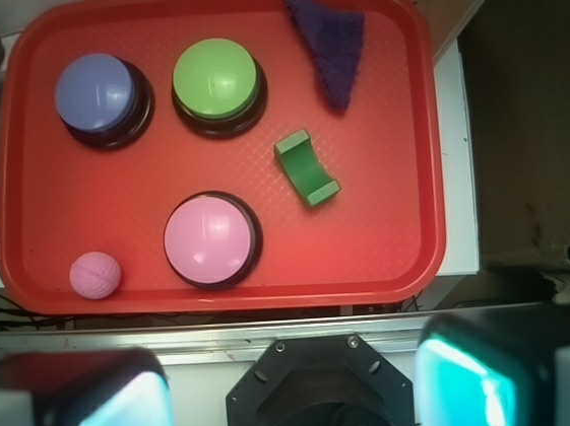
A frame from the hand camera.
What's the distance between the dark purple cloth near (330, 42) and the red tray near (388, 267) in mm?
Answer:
213
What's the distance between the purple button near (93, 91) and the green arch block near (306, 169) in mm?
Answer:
201
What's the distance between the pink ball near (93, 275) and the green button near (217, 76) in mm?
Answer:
200
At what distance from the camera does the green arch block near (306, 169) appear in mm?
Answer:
297
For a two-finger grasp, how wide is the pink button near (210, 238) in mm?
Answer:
80
